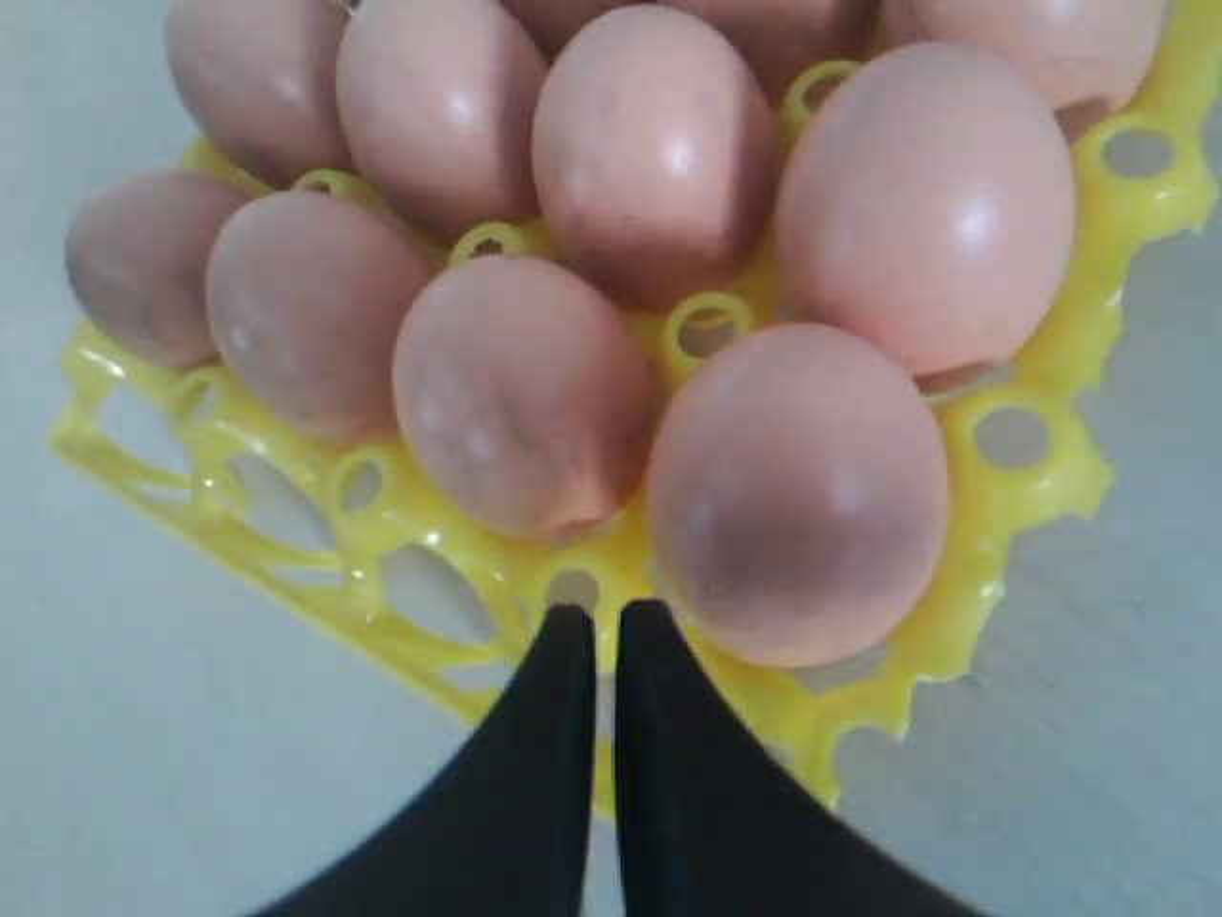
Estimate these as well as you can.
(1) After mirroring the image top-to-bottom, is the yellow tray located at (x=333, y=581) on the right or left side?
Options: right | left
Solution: left
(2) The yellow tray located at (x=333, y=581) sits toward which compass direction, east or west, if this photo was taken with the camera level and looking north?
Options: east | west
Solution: west
